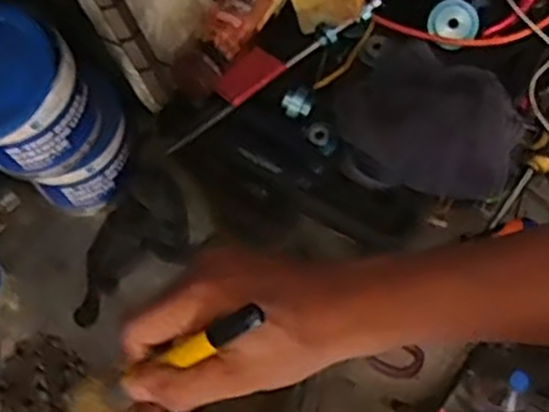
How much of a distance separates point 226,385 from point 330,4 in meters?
0.365

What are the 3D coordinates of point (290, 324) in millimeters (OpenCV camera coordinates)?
(9, 62, 416)

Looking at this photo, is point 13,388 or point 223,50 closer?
point 13,388

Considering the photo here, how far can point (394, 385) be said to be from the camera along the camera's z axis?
60.6cm

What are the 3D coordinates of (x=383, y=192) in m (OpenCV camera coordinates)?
(0.084, -0.011, 0.607)

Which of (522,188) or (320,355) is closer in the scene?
(320,355)

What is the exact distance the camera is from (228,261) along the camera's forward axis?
431 millimetres

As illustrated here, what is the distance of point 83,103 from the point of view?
1.945ft

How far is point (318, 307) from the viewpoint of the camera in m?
0.417

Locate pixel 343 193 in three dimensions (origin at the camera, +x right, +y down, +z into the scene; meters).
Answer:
(0.054, -0.010, 0.617)

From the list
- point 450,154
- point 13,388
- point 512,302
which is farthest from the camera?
point 450,154

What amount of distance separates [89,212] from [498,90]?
1.201ft

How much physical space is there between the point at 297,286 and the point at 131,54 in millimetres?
287

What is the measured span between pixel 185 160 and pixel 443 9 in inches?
9.84

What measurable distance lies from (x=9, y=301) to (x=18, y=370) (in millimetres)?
229

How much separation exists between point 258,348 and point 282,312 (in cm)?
2.3

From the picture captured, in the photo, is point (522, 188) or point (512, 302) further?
point (522, 188)

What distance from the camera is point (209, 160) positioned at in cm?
65.1

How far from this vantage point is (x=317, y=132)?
642 mm

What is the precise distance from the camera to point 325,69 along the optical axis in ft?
2.312

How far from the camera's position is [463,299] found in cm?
40.9

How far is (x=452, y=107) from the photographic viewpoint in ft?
1.895

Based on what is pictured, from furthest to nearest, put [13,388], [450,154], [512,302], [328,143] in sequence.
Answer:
[328,143] → [450,154] → [13,388] → [512,302]
